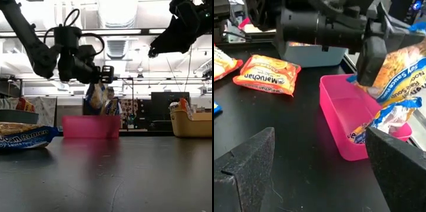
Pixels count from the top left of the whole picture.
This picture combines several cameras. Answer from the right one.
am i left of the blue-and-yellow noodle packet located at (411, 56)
yes

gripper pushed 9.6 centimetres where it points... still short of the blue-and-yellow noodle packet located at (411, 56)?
yes

